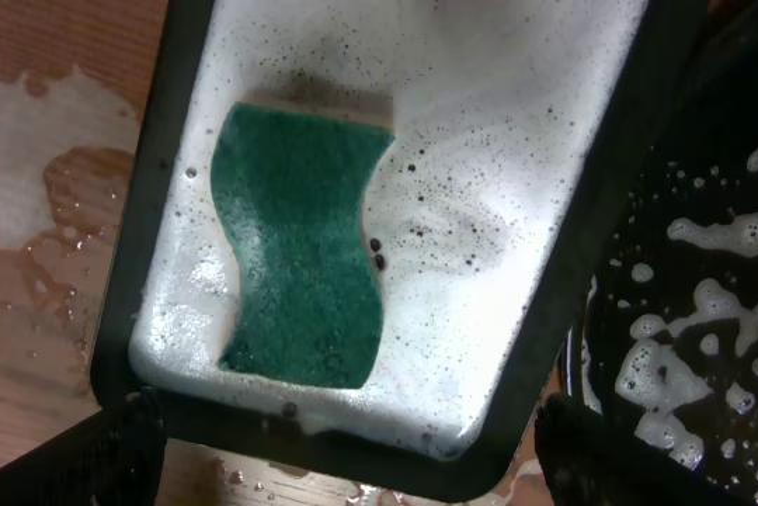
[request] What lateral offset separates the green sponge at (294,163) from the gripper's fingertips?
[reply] Roughly 2.2 cm to the left.
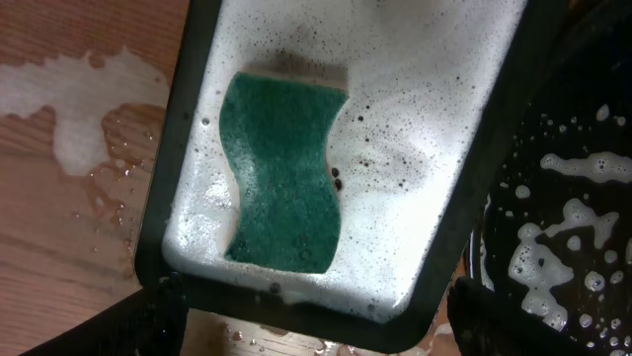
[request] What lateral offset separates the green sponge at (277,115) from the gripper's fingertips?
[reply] Roughly 2.2 cm to the left.
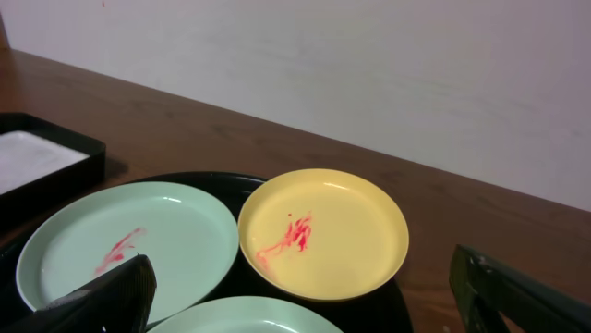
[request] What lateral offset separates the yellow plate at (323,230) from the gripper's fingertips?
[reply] Roughly 3.4 cm to the right.
